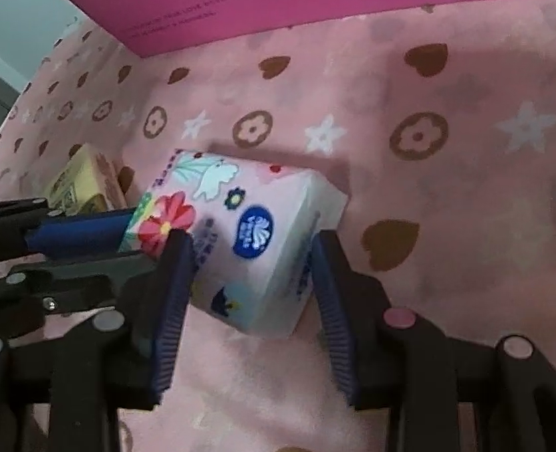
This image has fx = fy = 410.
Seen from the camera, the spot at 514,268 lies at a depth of 100mm.
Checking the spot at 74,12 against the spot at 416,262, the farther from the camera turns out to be the spot at 74,12.
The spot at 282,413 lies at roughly 120mm from the camera.
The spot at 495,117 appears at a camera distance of 120mm.
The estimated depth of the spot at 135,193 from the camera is 211mm.
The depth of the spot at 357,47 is 168mm.
